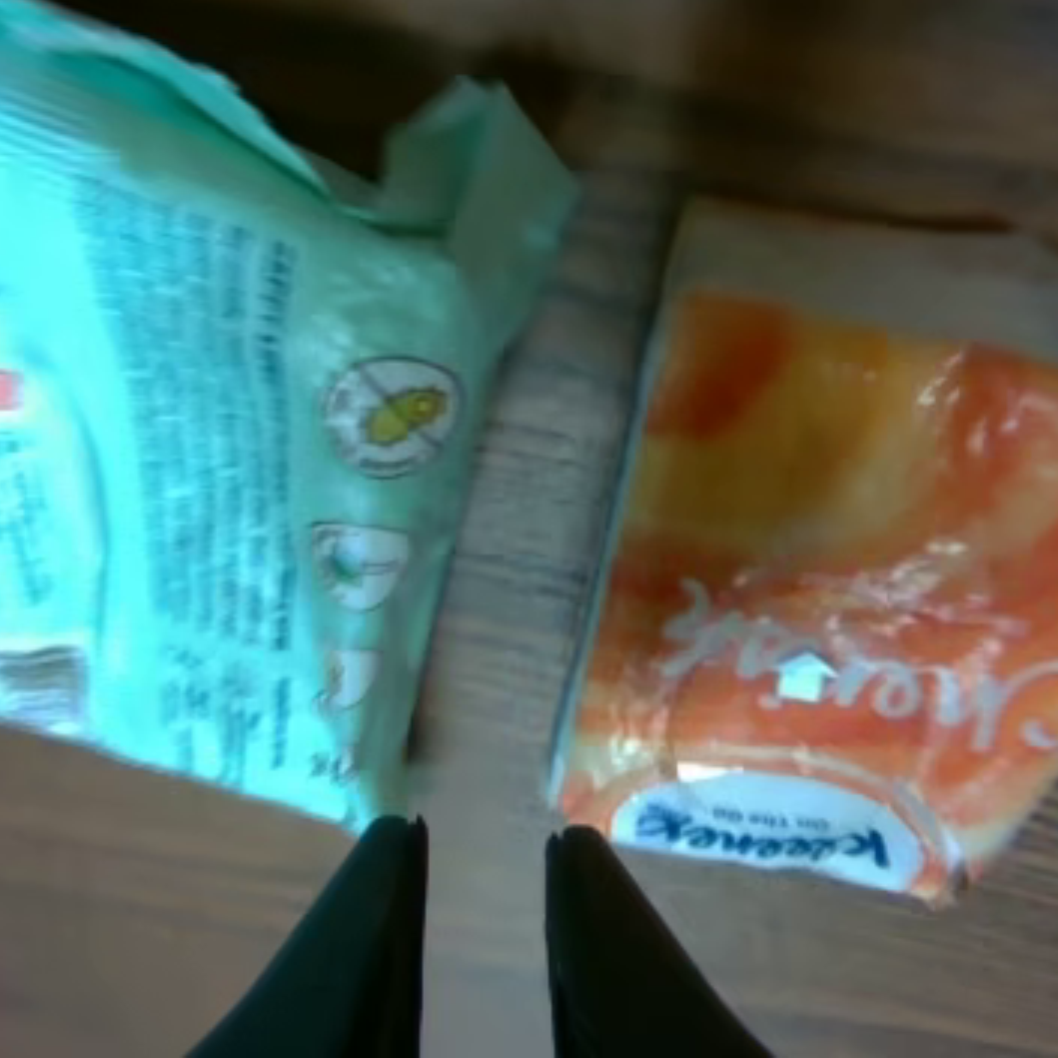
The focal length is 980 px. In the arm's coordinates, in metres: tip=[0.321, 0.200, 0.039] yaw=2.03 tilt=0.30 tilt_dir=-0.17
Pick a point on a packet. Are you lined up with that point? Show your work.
Packet: pixel (945, 502)
Spot straight below the gripper: (557, 568)
Error right in the image: about 0.035 m
Error up in the image: about 0.036 m
Image right, in the arm's axes = (cos(yaw), sin(yaw)) = (cos(2.03), sin(2.03)) = (-0.443, 0.896)
Image up, in the arm's axes = (-sin(yaw), cos(yaw)) = (-0.896, -0.443)
Move = error right * image right + error up * image up = 0.035 * (-0.443, 0.896) + 0.036 * (-0.896, -0.443) = (-0.048, 0.015) m
New position = tip + move = (0.321, 0.200) + (-0.048, 0.015) = (0.273, 0.215) m
Distance to move = sqrt((-0.048)^2 + 0.015^2) = 0.050 m
Lined up (within 0.02 m)? 0.050 >= 0.02, so no
